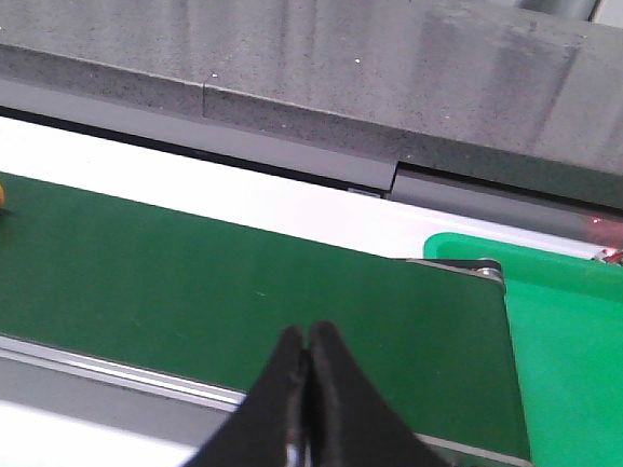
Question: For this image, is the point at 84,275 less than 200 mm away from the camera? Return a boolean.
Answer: False

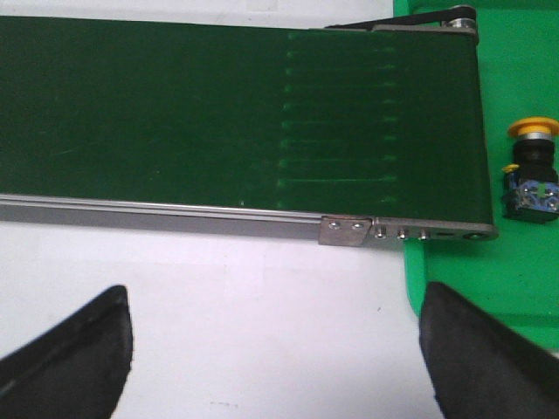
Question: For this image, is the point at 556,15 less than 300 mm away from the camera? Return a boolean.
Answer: False

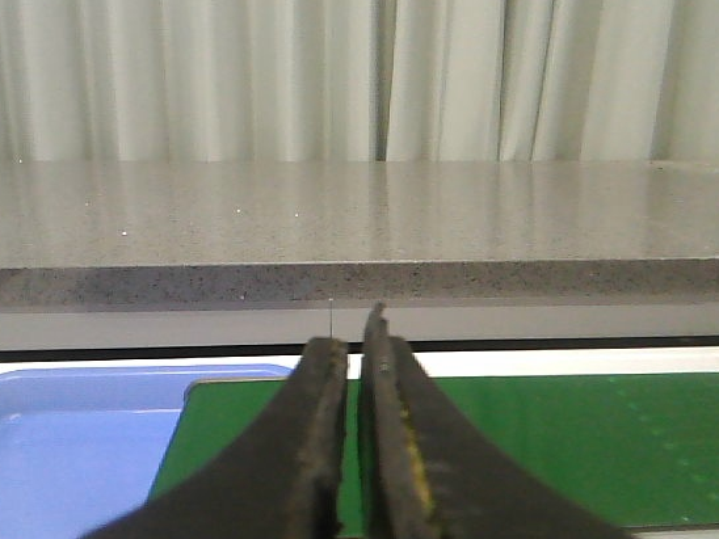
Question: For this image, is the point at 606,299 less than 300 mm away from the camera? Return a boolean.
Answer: False

